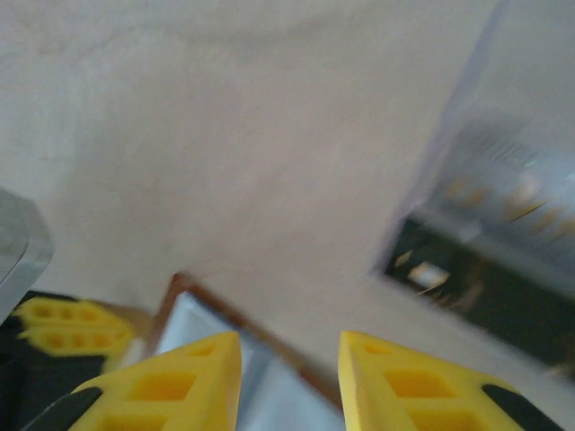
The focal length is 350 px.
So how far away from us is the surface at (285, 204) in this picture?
Around 20.2 cm.
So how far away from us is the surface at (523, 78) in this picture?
Around 15.4 cm.
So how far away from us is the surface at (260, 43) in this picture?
Around 20.9 cm.
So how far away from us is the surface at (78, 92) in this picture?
Around 27.7 cm.
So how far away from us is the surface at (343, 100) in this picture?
Around 18.8 cm.
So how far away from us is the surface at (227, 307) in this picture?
Around 21.9 cm.
